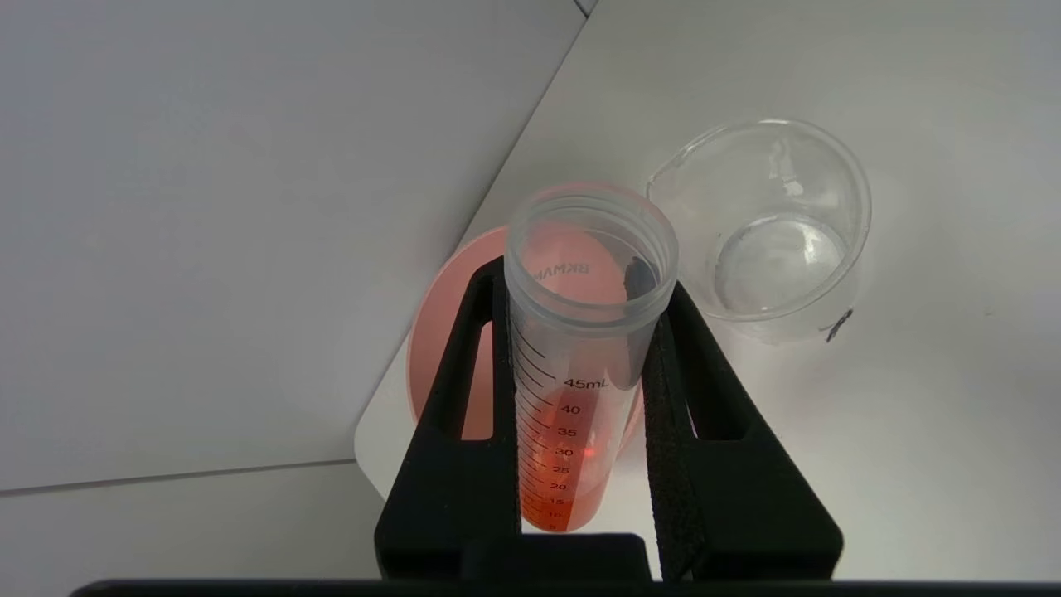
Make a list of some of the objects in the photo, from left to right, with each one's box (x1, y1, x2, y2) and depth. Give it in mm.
- pink bowl: [407, 226, 642, 446]; 329 mm
- clear glass beaker: [647, 119, 871, 342]; 300 mm

